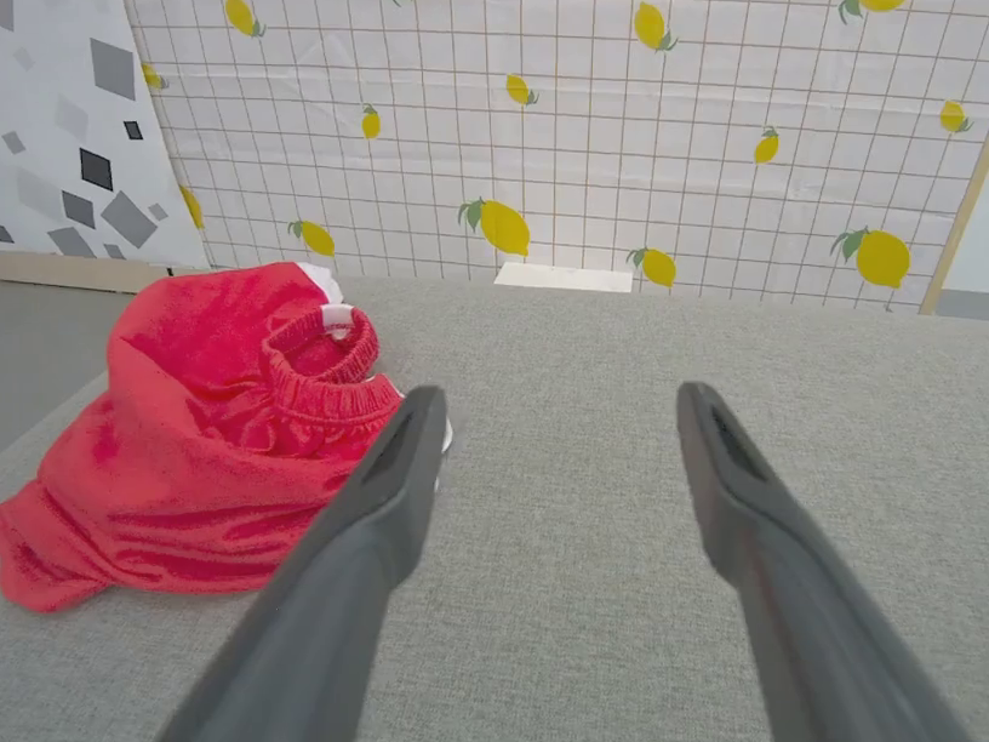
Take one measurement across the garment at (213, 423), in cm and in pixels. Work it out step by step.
True span ≈ 19.9 cm
Edges: (91, 594), (324, 271)
Span in the image = sqrt((324 - 91)^2 + (594 - 271)^2) = 398 px
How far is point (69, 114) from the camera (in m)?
0.971
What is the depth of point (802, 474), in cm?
28.4
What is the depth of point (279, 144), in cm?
94.5
